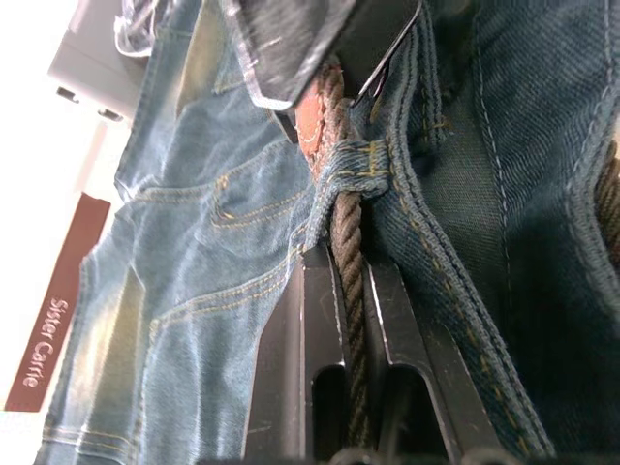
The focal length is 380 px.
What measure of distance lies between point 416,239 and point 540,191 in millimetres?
36

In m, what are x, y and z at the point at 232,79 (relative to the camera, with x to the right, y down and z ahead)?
(-0.058, -0.110, 0.277)

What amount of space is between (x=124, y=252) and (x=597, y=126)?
319mm

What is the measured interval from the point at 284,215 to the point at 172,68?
299 mm

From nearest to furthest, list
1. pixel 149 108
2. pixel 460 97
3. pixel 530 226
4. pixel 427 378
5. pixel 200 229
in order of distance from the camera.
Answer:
pixel 427 378, pixel 530 226, pixel 460 97, pixel 200 229, pixel 149 108

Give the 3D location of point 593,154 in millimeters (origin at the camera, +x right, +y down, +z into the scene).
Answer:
(57, -16, 77)

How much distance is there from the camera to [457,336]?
7.0 cm

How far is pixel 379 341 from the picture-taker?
0.062 m

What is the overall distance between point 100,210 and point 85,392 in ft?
0.708

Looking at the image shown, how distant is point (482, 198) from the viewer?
10.1 cm

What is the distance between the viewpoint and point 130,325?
26.6 cm

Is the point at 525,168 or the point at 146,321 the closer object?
the point at 525,168

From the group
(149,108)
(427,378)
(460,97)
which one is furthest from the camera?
(149,108)

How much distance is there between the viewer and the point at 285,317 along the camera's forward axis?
6.7 cm

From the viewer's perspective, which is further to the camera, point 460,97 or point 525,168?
point 460,97

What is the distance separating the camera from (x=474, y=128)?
0.109 metres

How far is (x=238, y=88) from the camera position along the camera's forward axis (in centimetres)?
26.6

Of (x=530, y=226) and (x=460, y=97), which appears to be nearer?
(x=530, y=226)

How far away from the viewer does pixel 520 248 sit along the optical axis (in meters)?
0.090

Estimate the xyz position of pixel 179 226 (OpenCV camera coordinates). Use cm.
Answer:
(-9.1, -0.4, 26.3)

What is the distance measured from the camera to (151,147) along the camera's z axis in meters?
0.387

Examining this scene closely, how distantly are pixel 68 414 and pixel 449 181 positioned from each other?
358mm
